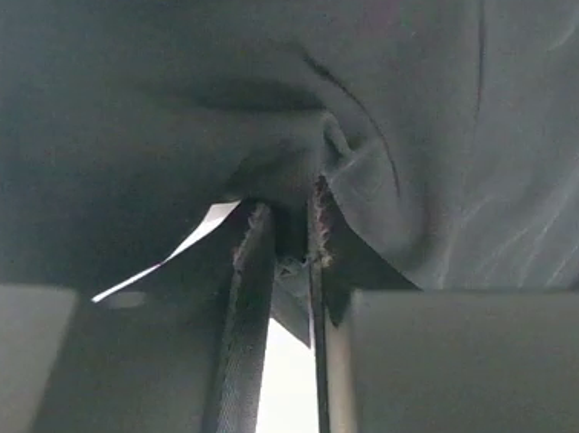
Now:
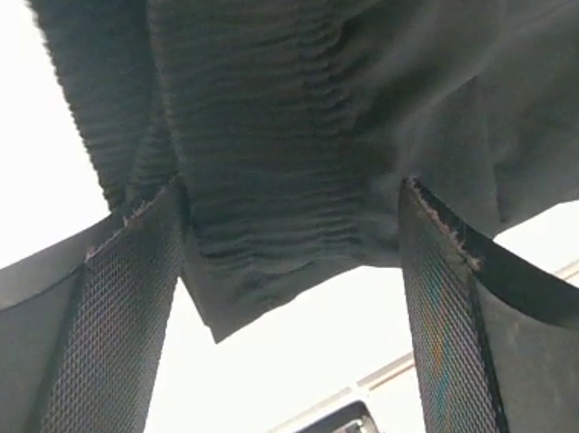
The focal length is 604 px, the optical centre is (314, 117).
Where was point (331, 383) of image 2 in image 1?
out of view
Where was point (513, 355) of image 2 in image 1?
on the gripper
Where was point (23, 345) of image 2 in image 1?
on the gripper
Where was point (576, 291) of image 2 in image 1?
on the gripper
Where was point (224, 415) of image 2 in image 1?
out of view
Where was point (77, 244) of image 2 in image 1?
on the gripper
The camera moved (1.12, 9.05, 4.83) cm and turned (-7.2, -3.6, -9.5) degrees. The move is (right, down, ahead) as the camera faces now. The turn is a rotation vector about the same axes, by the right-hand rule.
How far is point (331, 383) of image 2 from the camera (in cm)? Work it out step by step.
Match in image 1: out of view, so can't triangulate
Estimated depth ≈ 34.0 cm
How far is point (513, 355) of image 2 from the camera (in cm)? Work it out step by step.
Match in image 1: it moves with the camera, so can't triangulate
Estimated depth ≈ 6.3 cm
